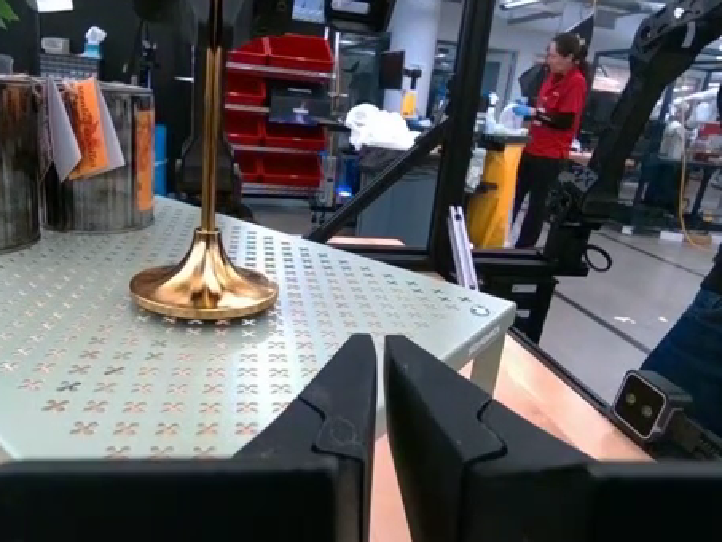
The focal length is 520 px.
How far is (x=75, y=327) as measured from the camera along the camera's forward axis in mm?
200

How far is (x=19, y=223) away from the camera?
0.917 feet

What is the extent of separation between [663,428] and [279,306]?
0.362m

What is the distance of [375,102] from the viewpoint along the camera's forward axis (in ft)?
15.223

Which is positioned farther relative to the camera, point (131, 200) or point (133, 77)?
point (133, 77)

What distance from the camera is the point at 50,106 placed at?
28.2 centimetres

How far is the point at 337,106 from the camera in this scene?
5016 millimetres

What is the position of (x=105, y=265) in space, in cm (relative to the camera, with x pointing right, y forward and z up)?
(-13.8, 27.1, 0.3)

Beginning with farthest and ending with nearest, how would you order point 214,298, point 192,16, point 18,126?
point 18,126
point 214,298
point 192,16

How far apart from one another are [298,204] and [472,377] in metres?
5.035

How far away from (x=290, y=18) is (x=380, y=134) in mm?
2832

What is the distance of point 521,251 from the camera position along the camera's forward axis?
0.953 metres

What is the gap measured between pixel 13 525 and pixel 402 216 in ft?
9.829

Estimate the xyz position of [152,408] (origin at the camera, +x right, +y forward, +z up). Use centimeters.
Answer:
(-6.4, 15.5, -4.3)

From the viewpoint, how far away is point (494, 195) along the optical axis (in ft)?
11.136

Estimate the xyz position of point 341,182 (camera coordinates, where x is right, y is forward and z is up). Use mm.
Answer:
(-191, 4994, 854)

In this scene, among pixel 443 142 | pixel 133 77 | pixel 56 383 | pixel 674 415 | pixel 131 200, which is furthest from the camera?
pixel 133 77

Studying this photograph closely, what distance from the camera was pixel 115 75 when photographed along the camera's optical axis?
499.3 cm

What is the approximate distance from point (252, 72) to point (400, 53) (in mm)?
1467

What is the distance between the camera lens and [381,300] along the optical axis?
271 millimetres

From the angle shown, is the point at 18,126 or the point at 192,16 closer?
the point at 192,16

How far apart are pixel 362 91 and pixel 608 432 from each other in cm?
483.2

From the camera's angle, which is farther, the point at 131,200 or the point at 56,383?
the point at 131,200
